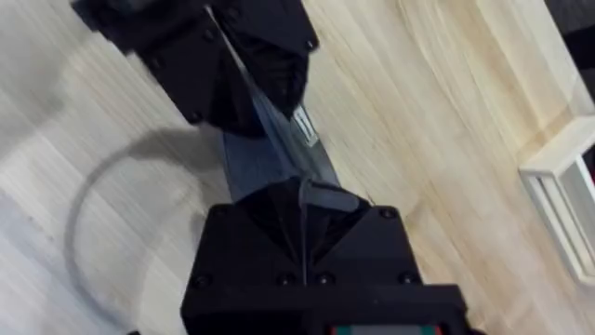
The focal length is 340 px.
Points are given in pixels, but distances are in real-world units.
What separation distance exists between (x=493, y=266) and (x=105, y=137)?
0.42 m

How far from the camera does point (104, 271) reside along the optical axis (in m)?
0.27

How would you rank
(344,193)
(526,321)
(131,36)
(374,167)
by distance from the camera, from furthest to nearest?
(526,321) > (374,167) > (344,193) > (131,36)

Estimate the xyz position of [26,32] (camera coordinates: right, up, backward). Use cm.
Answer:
(-20.3, 9.6, -25.0)

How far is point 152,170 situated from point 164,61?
5.37 inches

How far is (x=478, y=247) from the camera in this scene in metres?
0.38

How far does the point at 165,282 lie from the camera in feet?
0.94

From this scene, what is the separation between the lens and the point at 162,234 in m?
0.28

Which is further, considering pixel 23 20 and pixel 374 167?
pixel 374 167

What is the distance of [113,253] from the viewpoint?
27.5 cm

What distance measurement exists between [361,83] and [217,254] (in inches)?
9.55

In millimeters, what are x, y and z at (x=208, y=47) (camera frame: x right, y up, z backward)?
(-47, 58, -173)

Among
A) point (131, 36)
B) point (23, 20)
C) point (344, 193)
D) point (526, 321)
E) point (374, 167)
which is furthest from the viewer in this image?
point (526, 321)

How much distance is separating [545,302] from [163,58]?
1.640 ft

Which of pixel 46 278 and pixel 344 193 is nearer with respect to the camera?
pixel 344 193

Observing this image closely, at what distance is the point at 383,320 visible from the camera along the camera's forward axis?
106 mm

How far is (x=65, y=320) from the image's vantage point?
0.27 meters

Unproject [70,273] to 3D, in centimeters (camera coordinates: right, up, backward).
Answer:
(-18.1, -8.7, -26.6)

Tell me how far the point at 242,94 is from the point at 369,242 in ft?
0.37

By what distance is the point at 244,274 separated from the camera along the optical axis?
13.1 centimetres

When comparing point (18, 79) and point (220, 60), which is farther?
point (18, 79)

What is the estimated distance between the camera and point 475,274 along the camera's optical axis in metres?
0.39

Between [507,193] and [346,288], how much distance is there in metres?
0.35
